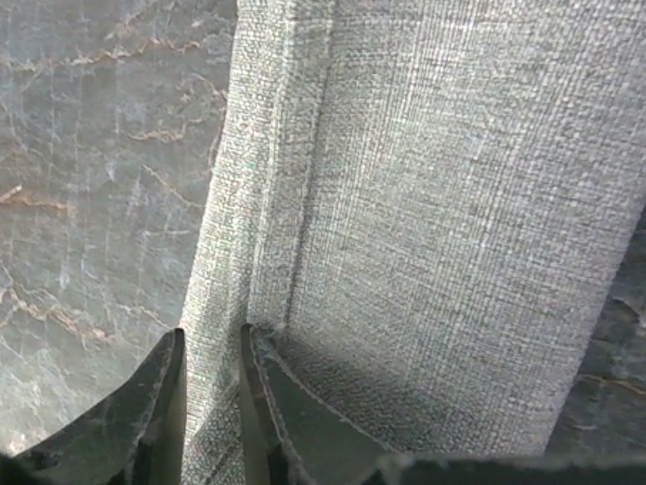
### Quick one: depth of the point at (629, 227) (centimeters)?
roughly 11.4 cm

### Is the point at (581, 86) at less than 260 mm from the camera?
yes

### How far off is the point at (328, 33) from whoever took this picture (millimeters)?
roughly 131 mm

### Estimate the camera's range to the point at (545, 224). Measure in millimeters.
roughly 116 mm

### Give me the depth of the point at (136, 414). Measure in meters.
roughly 0.089 m

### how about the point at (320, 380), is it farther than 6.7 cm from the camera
yes

